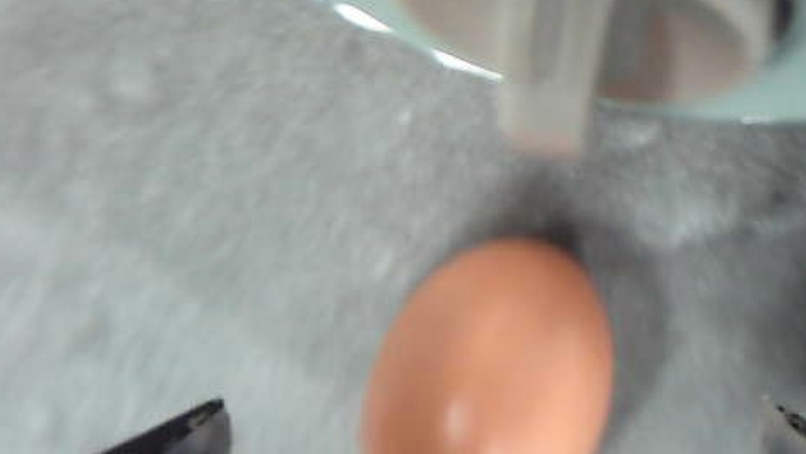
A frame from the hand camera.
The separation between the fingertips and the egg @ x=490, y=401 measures 9 mm.
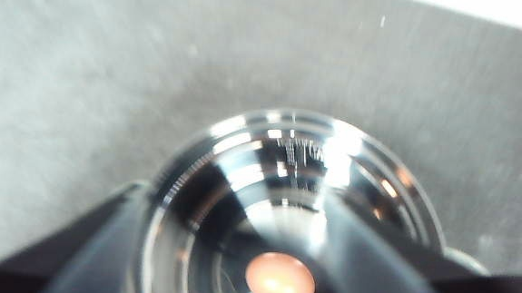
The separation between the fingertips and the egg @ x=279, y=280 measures 287 mm.
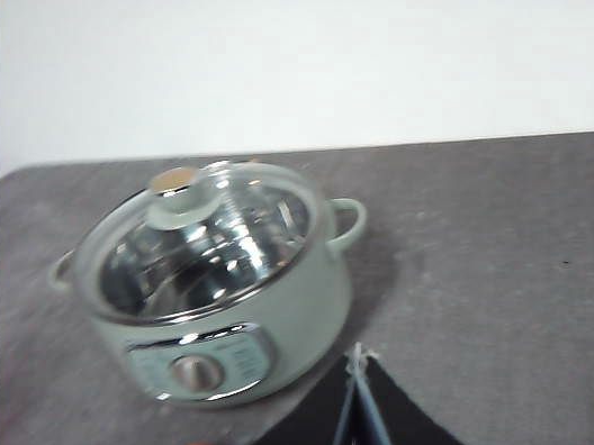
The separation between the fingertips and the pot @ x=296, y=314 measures 301 mm.
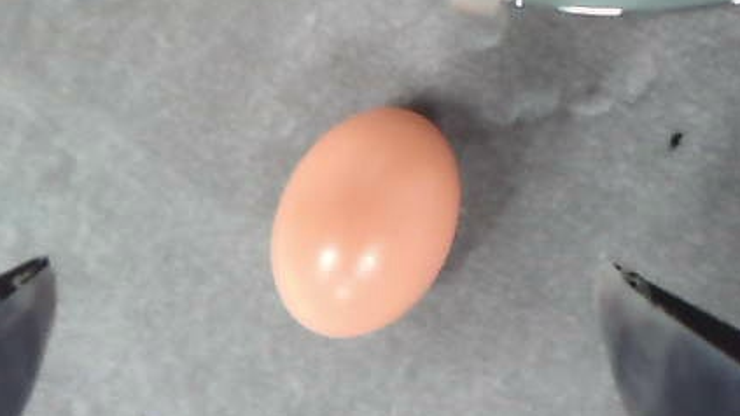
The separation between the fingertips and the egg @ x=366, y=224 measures 48 mm.
